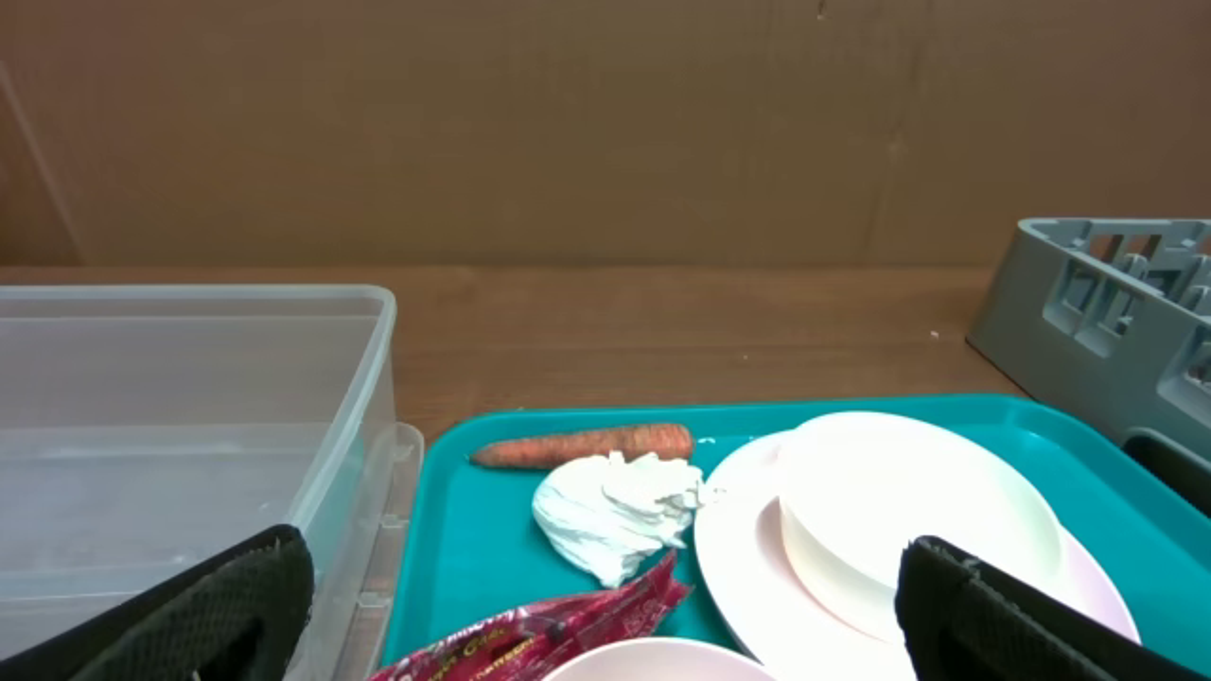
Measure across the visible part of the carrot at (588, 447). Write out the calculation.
True span ≈ 12.4 cm
Edges: (473, 455), (690, 440)
Span in the image = √((690 − 473)² + (455 − 440)²) = 218 px
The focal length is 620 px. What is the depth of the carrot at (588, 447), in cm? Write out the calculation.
Distance from the camera = focal length × true span ÷ span in the image = 620 × 12.4 ÷ 218 = 35.3 cm
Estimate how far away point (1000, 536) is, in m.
0.262
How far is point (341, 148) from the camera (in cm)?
54.5
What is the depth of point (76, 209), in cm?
55.9
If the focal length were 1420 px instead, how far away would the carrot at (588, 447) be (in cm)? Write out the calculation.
Distance from the camera = focal length × true span ÷ span in the image = 1420 × 12.4 ÷ 218 = 80.8 cm
